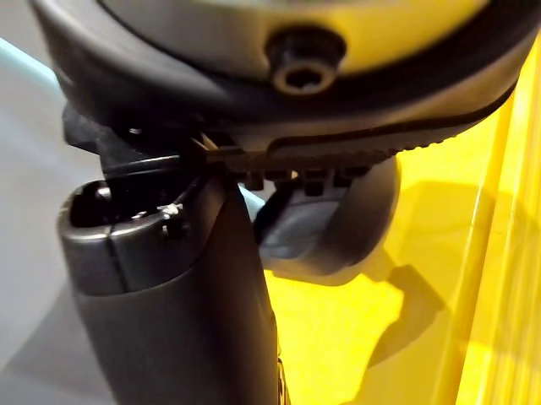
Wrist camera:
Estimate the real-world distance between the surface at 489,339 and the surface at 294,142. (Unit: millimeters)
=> I get 98 mm.
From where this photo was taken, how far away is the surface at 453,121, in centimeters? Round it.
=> That's 6 cm.
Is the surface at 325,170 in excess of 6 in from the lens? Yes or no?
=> no
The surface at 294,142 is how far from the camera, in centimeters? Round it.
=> I'd say 7 cm.
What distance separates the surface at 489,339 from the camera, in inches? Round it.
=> The surface at 489,339 sits about 4 in away.
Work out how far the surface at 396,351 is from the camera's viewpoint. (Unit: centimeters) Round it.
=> 11 cm or so.
